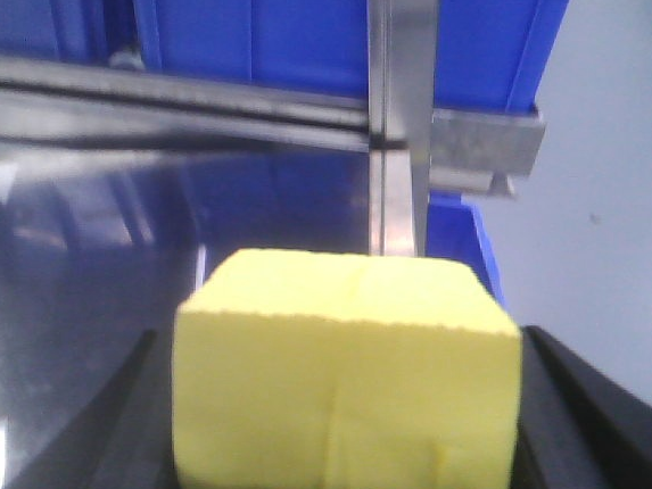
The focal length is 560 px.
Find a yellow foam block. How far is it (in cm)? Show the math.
Position in the image: (343, 379)
Opposite edges: (174, 377), (519, 377)
Span in the image = 519 − 174 = 345 px
Actual span ≈ 4.9 cm
Distance from the camera = focal length × actual span ÷ span in the image = 560 × 4.9 ÷ 345 = 8.0 cm
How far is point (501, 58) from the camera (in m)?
0.59
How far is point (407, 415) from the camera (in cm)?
8.0
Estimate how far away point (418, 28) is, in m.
0.51
